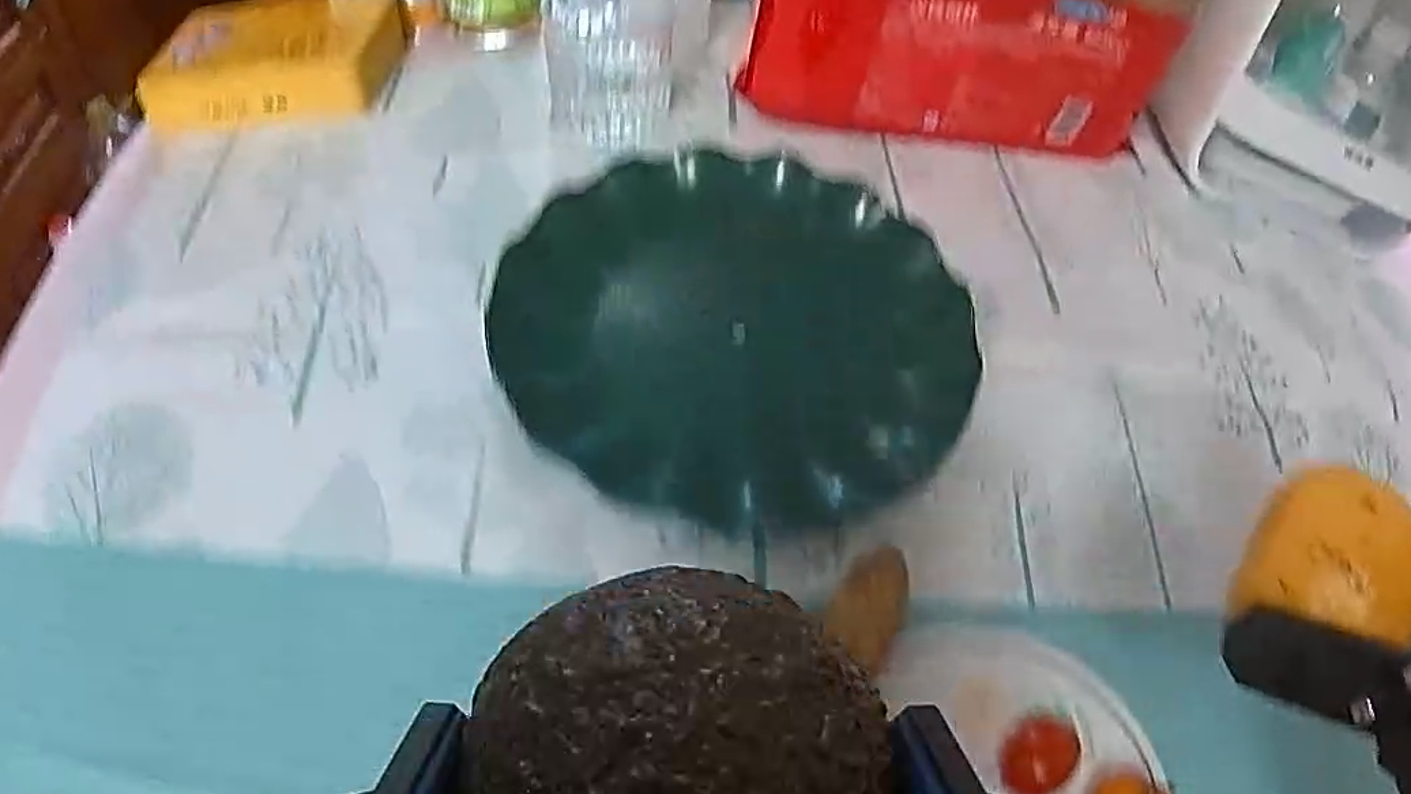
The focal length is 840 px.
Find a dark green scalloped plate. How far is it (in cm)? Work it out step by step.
Location: (729, 339)
Endpoints: (498, 265), (970, 409)
Size in pixels = sqrt((970 - 498)**2 + (409 - 265)**2) = 493 px
True size ~ 24.2 cm
Depth = focal length * true size / size in pixels = 840 * 24.2 / 493 = 41.2 cm
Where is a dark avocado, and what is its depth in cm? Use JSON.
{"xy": [676, 789], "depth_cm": 8.6}
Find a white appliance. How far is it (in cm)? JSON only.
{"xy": [1282, 100], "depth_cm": 40.6}
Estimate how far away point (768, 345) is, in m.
0.409
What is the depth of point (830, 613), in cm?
32.9
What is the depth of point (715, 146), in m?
0.489
